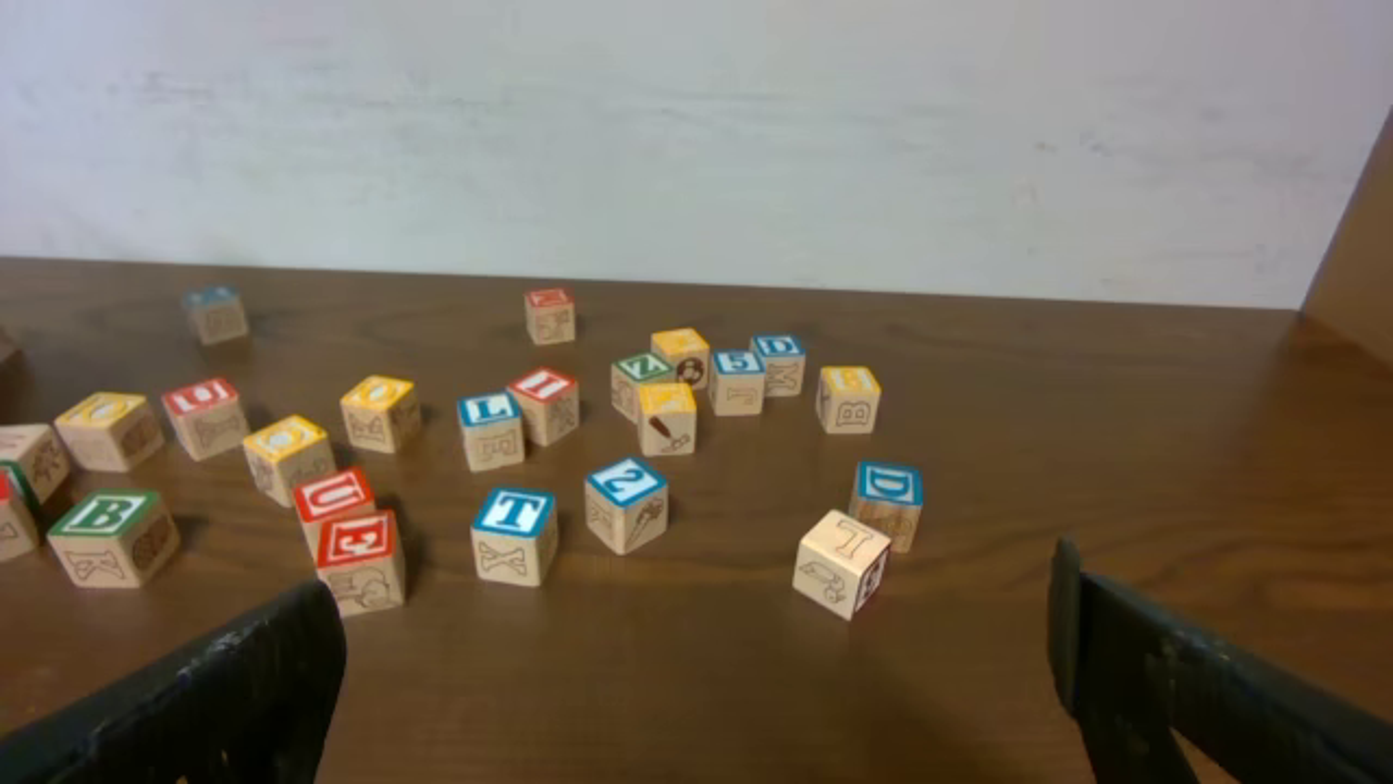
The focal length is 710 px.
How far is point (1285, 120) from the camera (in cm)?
56.7
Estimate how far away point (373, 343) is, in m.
0.506
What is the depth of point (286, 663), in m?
0.080
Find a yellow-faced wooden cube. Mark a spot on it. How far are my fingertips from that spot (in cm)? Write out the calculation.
Where the fingertips would meet: pixel (688, 648), depth ≈ 9.5 cm
Yellow-faced wooden cube: pixel (288, 447), depth ≈ 34.7 cm
Forward = object depth − fingertip depth = 34.7 − 9.5 = 25.2 cm
Right of the fingertips ≈ -19.8 cm
Down from the fingertips ≈ -0.6 cm
Total distance = √(forward² + right² + down²) = √(25.2² + (-19.8)² + (-0.6)²) = 32.1 cm
